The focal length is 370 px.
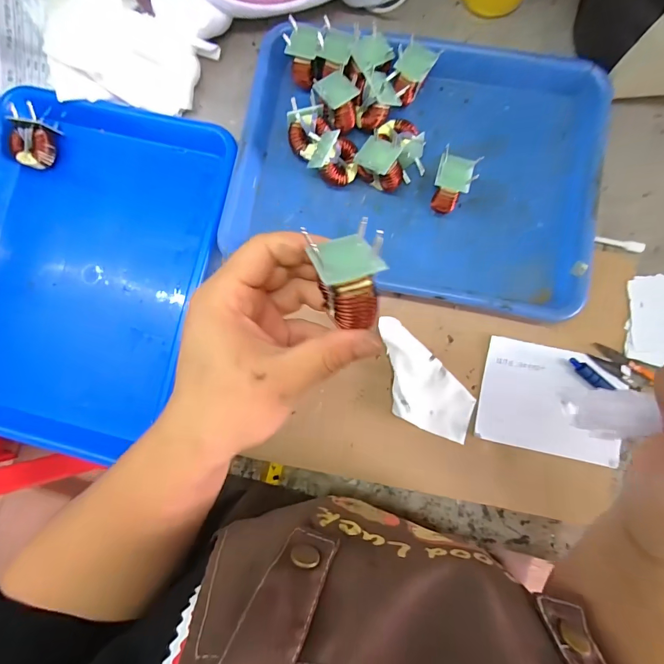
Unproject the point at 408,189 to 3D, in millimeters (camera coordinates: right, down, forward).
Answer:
(75, -140, 362)

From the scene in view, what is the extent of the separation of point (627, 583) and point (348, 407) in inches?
8.49

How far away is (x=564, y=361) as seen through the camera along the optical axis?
1.087 feet

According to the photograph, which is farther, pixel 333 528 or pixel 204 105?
pixel 204 105

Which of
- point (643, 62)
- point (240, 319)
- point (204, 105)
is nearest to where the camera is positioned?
point (240, 319)

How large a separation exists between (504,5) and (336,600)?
0.534 m

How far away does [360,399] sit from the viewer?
0.346 m

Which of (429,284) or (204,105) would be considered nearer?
(429,284)

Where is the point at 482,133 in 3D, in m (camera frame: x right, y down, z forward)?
(0.150, -0.198, 0.368)

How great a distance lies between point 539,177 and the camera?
0.353 meters

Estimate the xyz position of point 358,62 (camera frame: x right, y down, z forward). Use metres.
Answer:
(0.024, -0.247, 0.338)

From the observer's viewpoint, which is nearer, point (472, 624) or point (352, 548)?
point (472, 624)

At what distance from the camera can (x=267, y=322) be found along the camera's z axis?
211 mm

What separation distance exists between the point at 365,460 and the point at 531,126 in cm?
35.8

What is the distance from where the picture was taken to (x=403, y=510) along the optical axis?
0.347 m

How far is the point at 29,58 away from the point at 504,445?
1.961ft

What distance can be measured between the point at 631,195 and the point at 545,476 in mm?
282

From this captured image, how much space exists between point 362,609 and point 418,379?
7.43 inches

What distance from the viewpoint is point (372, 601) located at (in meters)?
0.195

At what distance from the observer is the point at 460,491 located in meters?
0.344

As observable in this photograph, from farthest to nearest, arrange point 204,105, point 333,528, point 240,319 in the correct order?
1. point 204,105
2. point 333,528
3. point 240,319

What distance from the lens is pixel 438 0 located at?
379mm

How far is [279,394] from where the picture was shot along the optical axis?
0.574 feet
